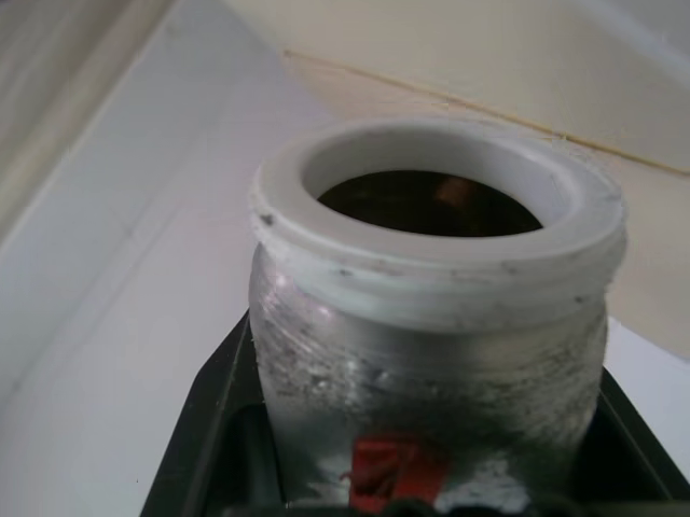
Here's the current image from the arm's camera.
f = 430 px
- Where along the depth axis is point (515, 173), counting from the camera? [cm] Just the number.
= 6.4
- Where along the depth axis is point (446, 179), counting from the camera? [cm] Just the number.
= 6.9
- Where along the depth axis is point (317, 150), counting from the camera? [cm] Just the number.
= 6.3
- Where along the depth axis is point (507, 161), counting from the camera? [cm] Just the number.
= 6.4
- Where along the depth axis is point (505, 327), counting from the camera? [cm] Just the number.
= 6.1
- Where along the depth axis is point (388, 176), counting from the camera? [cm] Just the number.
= 6.5
